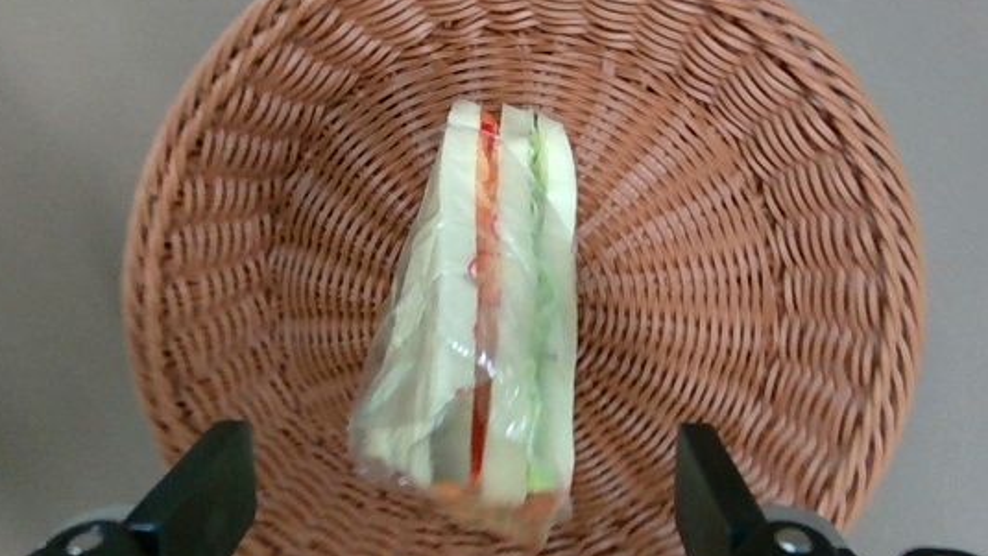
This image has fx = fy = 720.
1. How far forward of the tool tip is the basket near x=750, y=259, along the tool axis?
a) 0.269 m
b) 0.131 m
b) 0.131 m
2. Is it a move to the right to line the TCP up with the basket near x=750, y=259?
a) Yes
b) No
a) Yes
